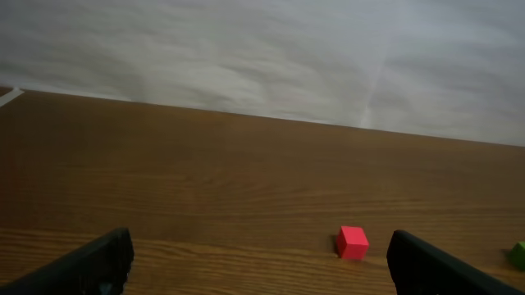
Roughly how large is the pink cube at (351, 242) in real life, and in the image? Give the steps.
Actual span ≈ 3.8 cm
Opposite edges: (350, 259), (354, 226)
Apparent span = sqrt((354 - 350)^2 + (259 - 226)^2) = 33 px
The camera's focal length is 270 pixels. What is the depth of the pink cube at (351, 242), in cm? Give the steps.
Distance = focal length * actual span / apparent span = 270 * 3.8 / 33 = 31.1 cm
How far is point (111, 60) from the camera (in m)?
0.587
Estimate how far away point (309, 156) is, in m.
0.508
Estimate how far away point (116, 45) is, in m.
0.570
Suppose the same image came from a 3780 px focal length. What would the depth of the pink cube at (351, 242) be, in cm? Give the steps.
Distance = focal length * actual span / apparent span = 3780 * 3.8 / 33 = 435.3 cm
